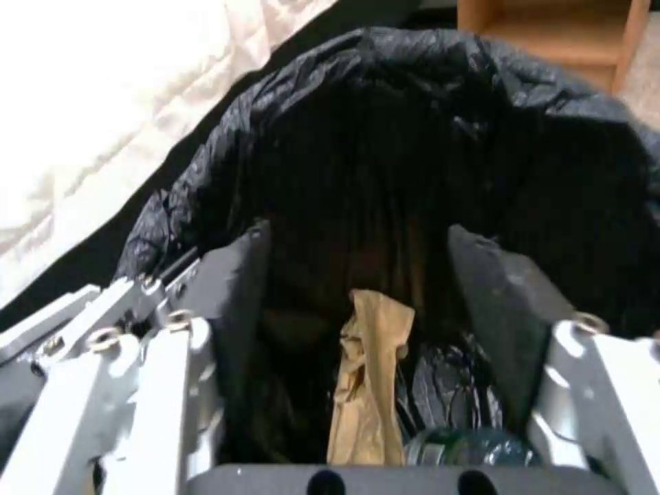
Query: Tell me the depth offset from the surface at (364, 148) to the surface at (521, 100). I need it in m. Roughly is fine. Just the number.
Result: -0.06
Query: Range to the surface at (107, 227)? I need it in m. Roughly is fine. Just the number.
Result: 0.46
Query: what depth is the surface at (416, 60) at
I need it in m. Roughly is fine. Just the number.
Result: 0.19
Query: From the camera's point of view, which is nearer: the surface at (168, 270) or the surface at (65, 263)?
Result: surface at (168, 270)
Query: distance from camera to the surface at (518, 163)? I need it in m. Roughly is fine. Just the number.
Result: 0.19
